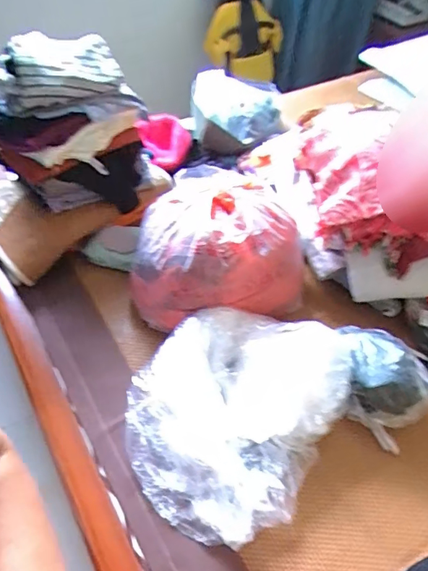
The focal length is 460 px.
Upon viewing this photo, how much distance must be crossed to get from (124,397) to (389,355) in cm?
54.2

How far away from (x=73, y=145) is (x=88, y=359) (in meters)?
0.494

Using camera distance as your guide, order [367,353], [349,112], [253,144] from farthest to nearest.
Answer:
[253,144] → [349,112] → [367,353]

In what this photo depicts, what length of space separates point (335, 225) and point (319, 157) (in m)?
0.182

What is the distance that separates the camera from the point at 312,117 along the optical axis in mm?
1290

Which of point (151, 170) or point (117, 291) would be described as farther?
point (151, 170)

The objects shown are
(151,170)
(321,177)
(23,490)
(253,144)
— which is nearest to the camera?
(23,490)

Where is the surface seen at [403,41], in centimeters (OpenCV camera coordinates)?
(76.1, -97.6, 189.1)

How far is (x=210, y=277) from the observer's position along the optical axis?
97.0 centimetres

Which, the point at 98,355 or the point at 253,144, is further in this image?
the point at 253,144

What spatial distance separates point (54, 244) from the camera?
119.0 centimetres

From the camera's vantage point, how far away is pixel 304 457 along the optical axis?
0.852 metres

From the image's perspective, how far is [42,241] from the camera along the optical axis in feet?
3.855

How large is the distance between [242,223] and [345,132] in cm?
32.1

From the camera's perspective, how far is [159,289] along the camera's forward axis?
102.0cm

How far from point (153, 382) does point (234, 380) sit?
164mm

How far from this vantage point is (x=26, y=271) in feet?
3.969

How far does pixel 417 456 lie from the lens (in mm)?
887

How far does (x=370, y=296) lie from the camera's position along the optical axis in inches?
42.89

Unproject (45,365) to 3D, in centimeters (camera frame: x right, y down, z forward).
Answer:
(-38.7, 18.4, 105.2)

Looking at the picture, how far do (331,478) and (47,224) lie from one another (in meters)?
0.895

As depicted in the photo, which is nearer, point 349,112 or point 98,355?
point 98,355

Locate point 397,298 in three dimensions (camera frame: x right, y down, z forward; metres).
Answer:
(0.432, 0.030, 1.078)
